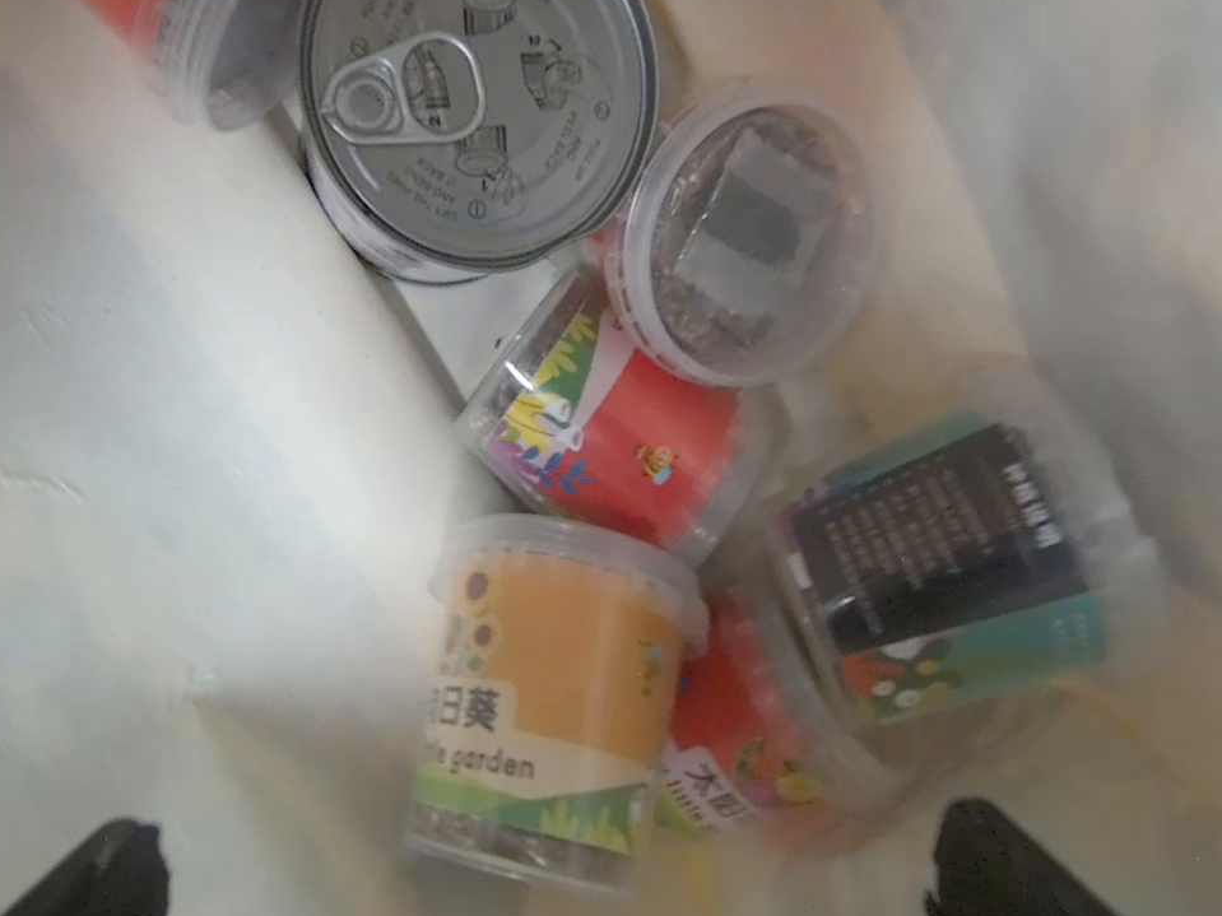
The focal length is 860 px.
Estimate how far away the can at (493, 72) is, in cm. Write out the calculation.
Physical span ≈ 7.6 cm
Edges: (299, 94), (654, 54)
Span in pixels = √((654 − 299)² + (94 − 54)²) = 357 px
Depth = focal length × physical span ÷ span in pixels = 860 × 7.6 ÷ 357 = 18.3 cm
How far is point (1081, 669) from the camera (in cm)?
18.6
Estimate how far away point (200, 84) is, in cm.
18.4
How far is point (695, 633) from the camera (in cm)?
21.3
